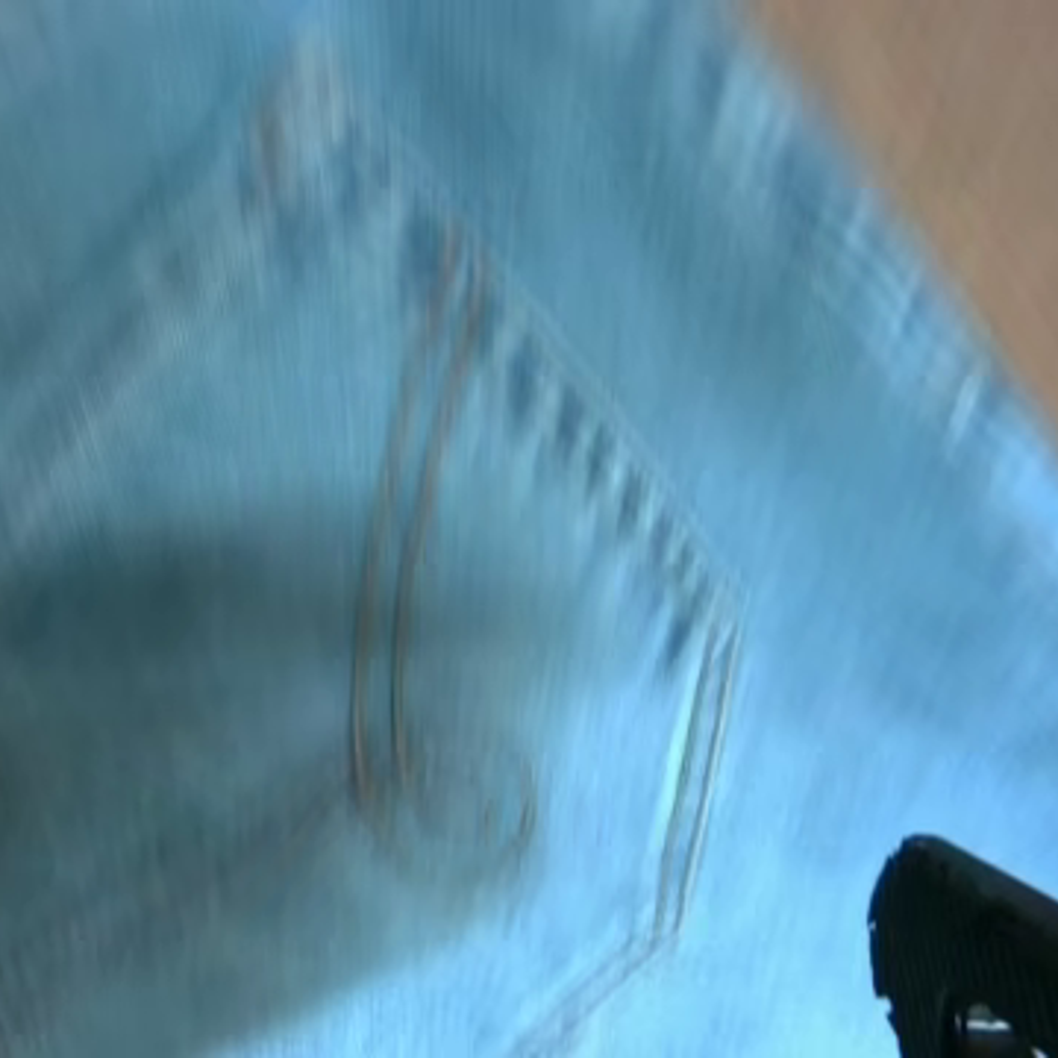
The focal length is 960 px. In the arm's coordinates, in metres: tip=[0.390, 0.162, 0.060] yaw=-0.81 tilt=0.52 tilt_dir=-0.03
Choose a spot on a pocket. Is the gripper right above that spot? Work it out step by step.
Pocket: at (286, 650)
Where the gripper would land: (268, 699)
Gap right in the image ~ 0.003 m
Gap up in the image ~ 0.008 m
Image right, in the arm's axes = (cos(yaw), sin(yaw)) = (cos(-0.81), sin(-0.81)) = (0.689, -0.724)
Image up, in the arm's axes = (-sin(yaw), cos(yaw)) = (0.724, 0.689)
Move = gap right * image right + gap up * image up = 0.003 * (0.689, -0.724) + 0.008 * (0.724, 0.689) = (0.008, 0.003) m
New position = tip + move = (0.390, 0.162) + (0.008, 0.003) = (0.398, 0.165) m
Distance to move = sqrt(0.008**2 + 0.003**2) = 0.009 m
Lined up (within 0.02 m)? 0.009 < 0.02, so yes
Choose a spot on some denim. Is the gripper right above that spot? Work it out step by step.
Denim: at (271, 451)
Where the gripper would land: (268, 699)
Gap right in the image ~ 0.001 m
Gap up in the image ~ 0.040 m
Image right, in the arm's axes = (cos(yaw), sin(yaw)) = (cos(-0.81), sin(-0.81)) = (0.689, -0.724)
Image up, in the arm's axes = (-sin(yaw), cos(yaw)) = (0.724, 0.689)
Move = gap right * image right + gap up * image up = 0.001 * (0.689, -0.724) + 0.040 * (0.724, 0.689) = (0.030, 0.027) m
New position = tip + move = (0.390, 0.162) + (0.030, 0.027) = (0.420, 0.189) m
Distance to move = sqrt(0.030**2 + 0.027**2) = 0.040 m
Lined up (within 0.02 m)? 0.040 >= 0.02, so no
